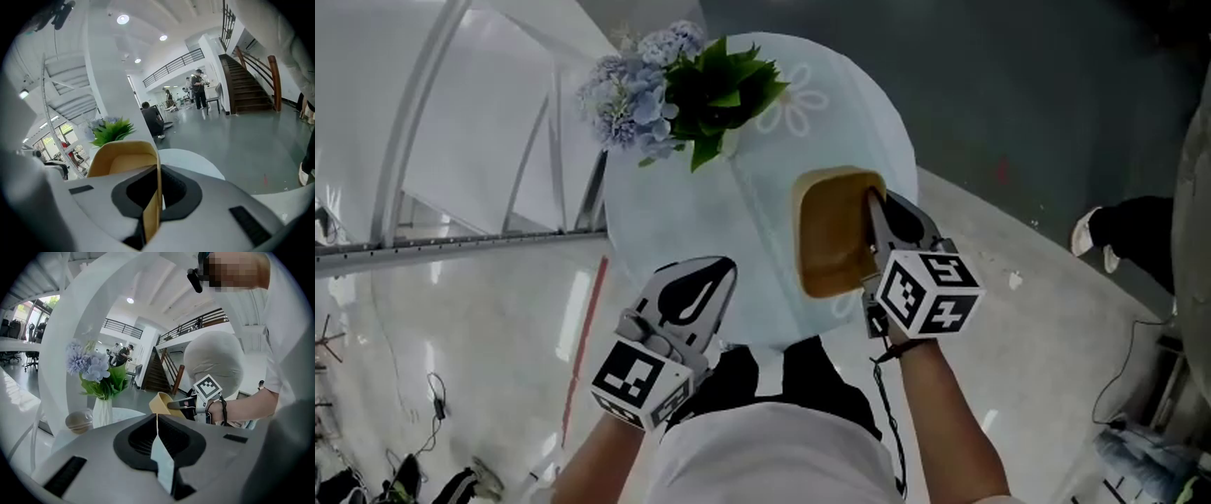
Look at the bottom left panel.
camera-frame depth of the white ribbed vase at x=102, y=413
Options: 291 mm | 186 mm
186 mm
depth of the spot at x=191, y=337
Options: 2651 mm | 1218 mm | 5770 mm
2651 mm
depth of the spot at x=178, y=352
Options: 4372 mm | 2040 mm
4372 mm
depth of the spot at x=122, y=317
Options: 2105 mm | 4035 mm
4035 mm
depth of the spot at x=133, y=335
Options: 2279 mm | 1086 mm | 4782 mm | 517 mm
4782 mm
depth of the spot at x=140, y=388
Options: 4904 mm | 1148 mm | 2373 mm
2373 mm
